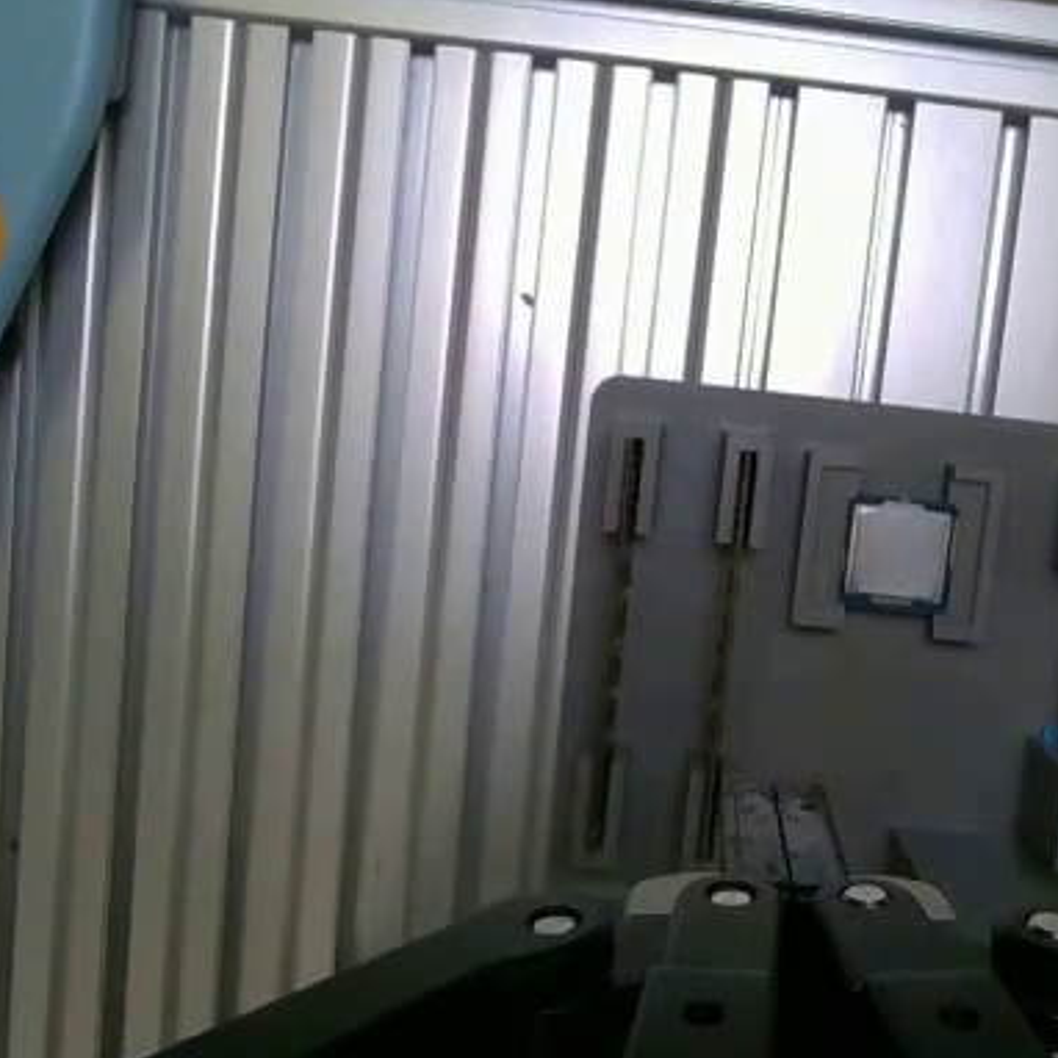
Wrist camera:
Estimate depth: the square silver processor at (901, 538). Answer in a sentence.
Looking through the camera, the square silver processor at (901, 538) is about 35.6 centimetres away.

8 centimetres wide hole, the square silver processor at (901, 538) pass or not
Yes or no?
Yes

